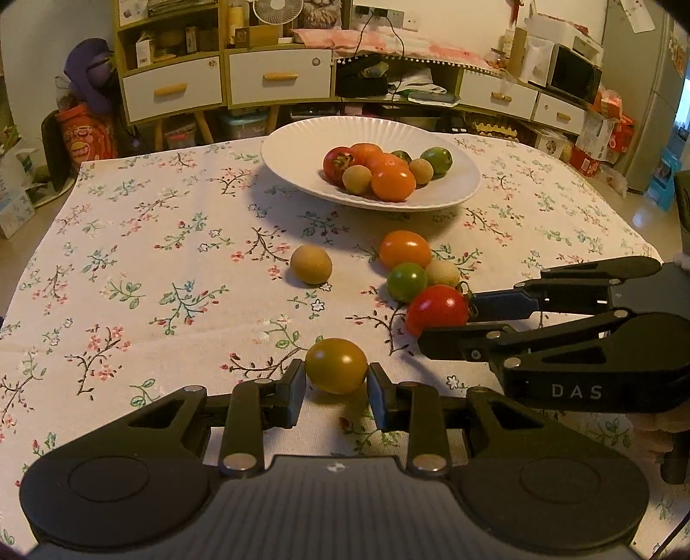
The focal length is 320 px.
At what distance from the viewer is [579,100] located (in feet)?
3.692

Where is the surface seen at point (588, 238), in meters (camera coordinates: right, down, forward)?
(0.290, -0.065, 0.281)

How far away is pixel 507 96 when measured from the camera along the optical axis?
110.7cm

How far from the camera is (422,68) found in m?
1.051

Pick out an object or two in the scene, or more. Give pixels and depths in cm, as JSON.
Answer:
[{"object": "olive-yellow tomato", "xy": [337, 365], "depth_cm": 14.4}]

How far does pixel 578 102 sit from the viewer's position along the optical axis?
1.139 meters

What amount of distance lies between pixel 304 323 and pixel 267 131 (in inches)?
45.31

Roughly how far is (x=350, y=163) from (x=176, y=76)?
100.5cm

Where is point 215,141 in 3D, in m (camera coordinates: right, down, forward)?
(-0.480, -0.614, 1.119)

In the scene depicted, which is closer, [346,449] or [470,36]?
[346,449]

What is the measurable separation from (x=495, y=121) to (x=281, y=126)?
1.017 metres

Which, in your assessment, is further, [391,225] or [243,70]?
[243,70]

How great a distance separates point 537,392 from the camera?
9.7 cm

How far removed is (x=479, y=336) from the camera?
143mm

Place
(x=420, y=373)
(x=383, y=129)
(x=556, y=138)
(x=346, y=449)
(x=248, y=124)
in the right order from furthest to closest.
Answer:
(x=556, y=138) → (x=248, y=124) → (x=383, y=129) → (x=420, y=373) → (x=346, y=449)

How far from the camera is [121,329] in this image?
0.599 feet

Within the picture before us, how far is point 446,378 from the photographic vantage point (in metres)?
0.178

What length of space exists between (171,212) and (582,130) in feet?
6.829
